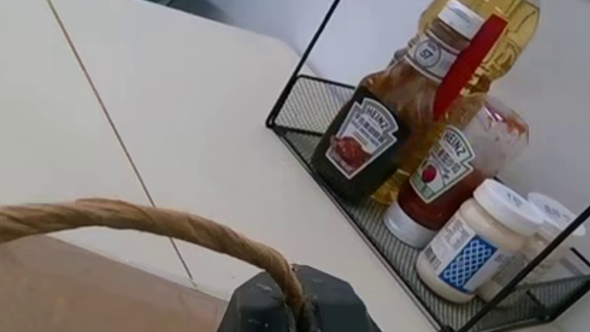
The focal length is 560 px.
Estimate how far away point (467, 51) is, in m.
0.457
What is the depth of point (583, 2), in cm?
52.2
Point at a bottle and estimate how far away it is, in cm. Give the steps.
Location: (383, 122)
Edges: (333, 190), (470, 11)
Span in pixels = sqrt((470 - 333)**2 + (190 - 11)**2) = 225 px
True span ~ 18.6 cm
Depth = focal length * true span / span in pixels = 560 * 18.6 / 225 = 46.3 cm
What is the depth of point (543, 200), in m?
0.476
